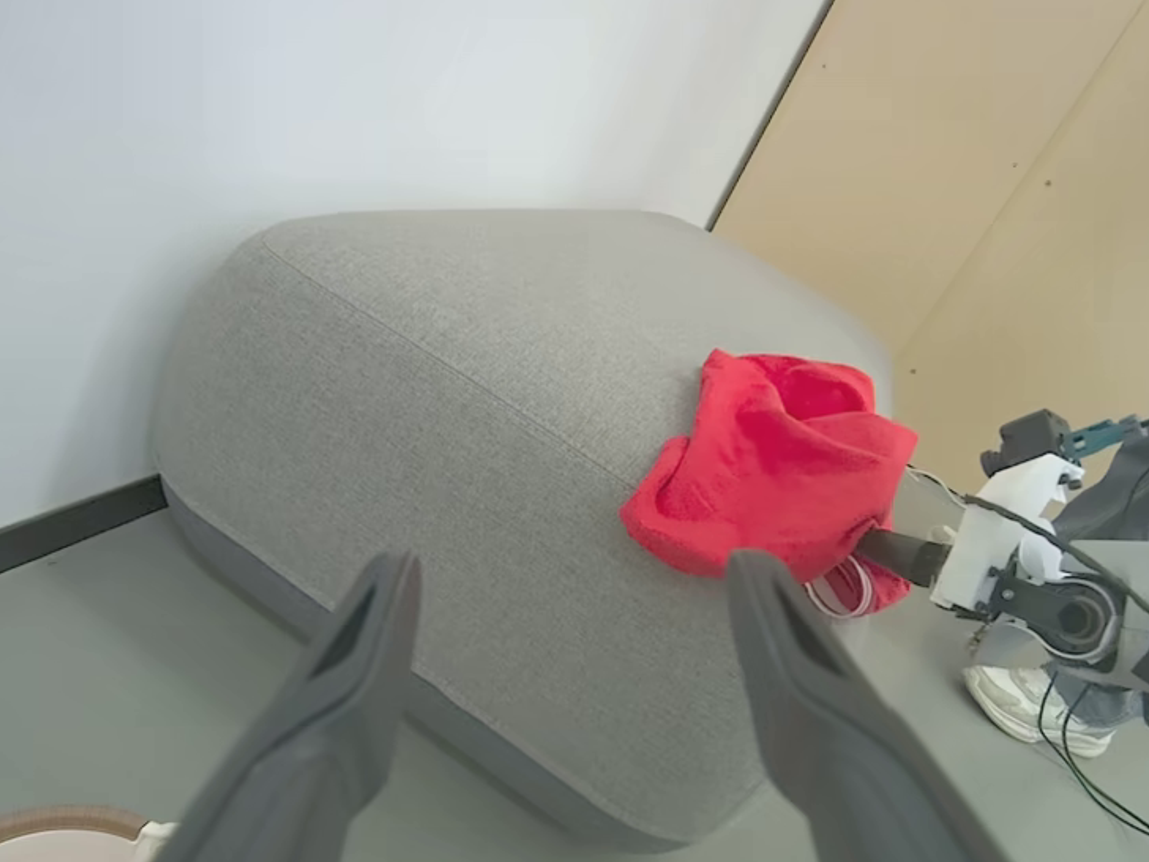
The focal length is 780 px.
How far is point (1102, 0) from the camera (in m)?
1.48
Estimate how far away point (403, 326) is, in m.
0.54
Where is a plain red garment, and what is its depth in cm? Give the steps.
Position in the image: (782, 475)
Endpoints: (693, 427), (870, 528)
Span in the image = √((870 - 693)² + (528 - 427)²) = 204 px
Physical span ≈ 13.1 cm
Distance = focal length × physical span / span in the image = 780 × 13.1 / 204 = 50.1 cm
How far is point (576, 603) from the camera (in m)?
0.50
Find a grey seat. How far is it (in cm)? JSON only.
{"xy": [431, 386], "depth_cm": 52.4}
